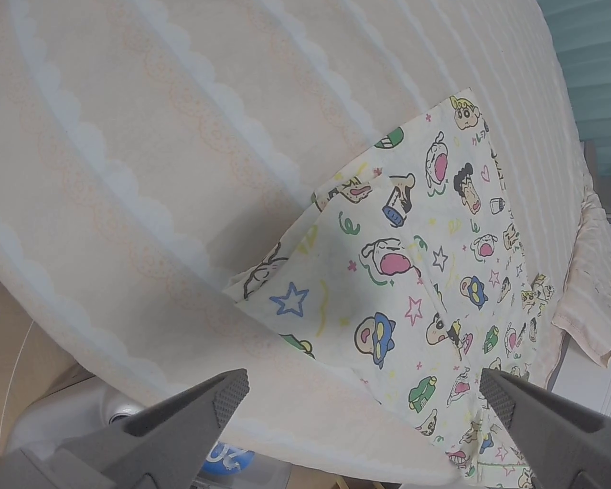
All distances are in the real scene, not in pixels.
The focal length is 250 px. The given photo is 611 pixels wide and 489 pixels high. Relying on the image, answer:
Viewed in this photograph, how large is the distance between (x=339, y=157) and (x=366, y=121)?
1.67 inches

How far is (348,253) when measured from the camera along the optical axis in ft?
0.57

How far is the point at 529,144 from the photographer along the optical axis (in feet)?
1.07

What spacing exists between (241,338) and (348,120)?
0.17 metres

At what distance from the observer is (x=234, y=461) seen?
32.3cm

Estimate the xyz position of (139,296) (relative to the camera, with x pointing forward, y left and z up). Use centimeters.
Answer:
(13.4, 9.7, -2.8)

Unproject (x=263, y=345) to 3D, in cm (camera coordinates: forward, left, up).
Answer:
(16.3, 3.0, -6.7)

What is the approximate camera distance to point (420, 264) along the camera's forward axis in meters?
0.21

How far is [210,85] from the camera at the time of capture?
0.14 metres

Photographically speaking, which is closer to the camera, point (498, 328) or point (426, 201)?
point (426, 201)

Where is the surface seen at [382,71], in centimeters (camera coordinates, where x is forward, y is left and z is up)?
(18.7, -6.1, 15.5)

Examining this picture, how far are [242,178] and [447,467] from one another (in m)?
0.53

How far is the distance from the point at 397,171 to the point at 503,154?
23.5cm

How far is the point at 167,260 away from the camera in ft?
0.46

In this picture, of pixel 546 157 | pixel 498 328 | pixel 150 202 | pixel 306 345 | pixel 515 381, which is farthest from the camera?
pixel 546 157

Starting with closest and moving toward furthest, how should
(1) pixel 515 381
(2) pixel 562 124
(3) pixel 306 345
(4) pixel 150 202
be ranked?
1. (1) pixel 515 381
2. (4) pixel 150 202
3. (3) pixel 306 345
4. (2) pixel 562 124

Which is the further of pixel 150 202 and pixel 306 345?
pixel 306 345

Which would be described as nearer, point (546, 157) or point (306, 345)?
point (306, 345)

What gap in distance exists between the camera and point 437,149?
214 mm

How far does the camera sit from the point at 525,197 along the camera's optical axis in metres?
0.32

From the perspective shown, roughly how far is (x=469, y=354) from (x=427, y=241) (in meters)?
0.20

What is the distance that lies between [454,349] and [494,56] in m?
0.46

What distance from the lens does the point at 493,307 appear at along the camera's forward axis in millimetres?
281
